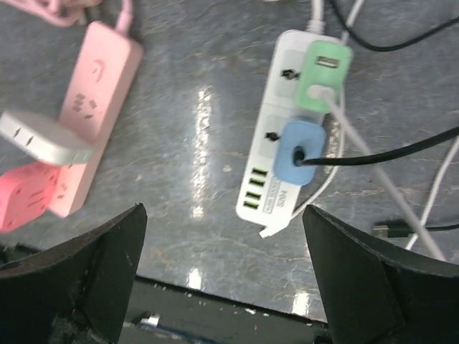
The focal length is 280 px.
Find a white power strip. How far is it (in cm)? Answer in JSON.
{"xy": [267, 200], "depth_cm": 24.2}
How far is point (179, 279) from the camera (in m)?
0.323
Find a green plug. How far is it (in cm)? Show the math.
Location: (328, 59)
Edges: (312, 110), (333, 42)
Size in pixels = √((333 - 312)² + (110 - 42)²) = 71 px
Physical size ≈ 4.0 cm
Depth = focal length · physical size / size in pixels = 280 · 4.0 / 71 = 15.8 cm
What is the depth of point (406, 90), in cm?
22.3
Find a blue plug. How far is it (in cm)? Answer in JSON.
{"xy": [305, 135], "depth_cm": 17.9}
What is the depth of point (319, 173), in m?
0.255
